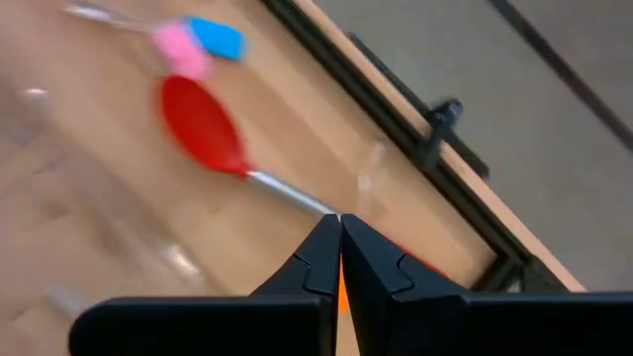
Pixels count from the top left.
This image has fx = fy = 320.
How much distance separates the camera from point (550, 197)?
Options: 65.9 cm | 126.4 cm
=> 126.4 cm
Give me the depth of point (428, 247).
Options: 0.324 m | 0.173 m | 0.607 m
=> 0.324 m
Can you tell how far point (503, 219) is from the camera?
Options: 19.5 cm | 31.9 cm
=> 31.9 cm
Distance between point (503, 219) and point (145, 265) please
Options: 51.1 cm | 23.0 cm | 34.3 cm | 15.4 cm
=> 34.3 cm
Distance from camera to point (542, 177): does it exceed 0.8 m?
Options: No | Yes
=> Yes
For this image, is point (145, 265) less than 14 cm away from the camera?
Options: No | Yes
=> No
